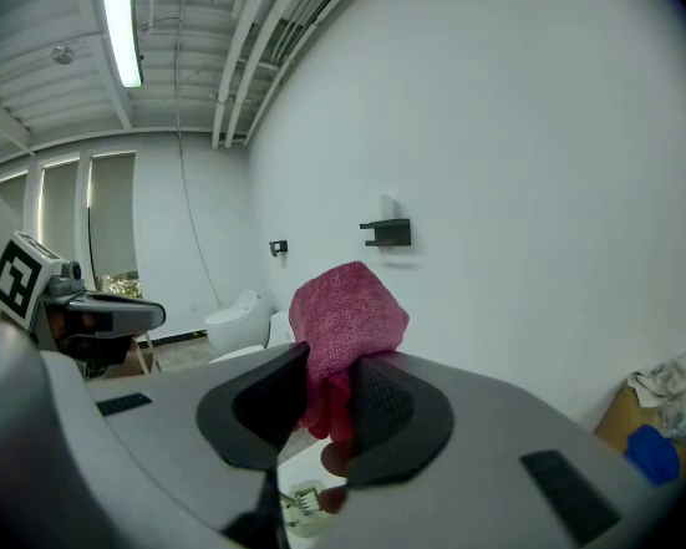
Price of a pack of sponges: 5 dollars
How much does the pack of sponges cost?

5 dollars

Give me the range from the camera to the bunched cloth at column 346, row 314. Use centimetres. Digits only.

9.5

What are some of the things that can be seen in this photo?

Gripper, cloth, toilet, wall shelf, ceiling light, windows, black-and-white marker

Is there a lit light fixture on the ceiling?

Yes, there is.

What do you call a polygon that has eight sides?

A polygon with eight sides is called an octagon.

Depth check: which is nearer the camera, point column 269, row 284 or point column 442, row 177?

point column 442, row 177

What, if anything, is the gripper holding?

The gripper is holding a pinkish-red cloth.

